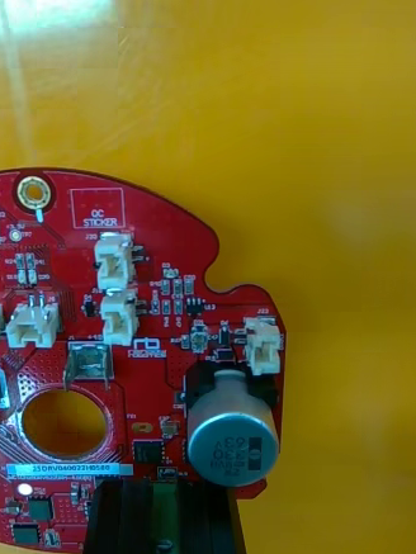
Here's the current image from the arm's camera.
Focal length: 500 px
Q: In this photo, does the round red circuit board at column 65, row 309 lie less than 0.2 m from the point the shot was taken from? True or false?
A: true
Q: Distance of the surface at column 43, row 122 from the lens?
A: approximately 0.100 m
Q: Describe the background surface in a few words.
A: A plain, shiny yellow-orange surface.
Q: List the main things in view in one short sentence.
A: A red circuit board with white connectors and a large capacitor is in view, along with a dark gripper at the bottom edge.
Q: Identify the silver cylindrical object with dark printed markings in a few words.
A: An electrolytic capacitor.
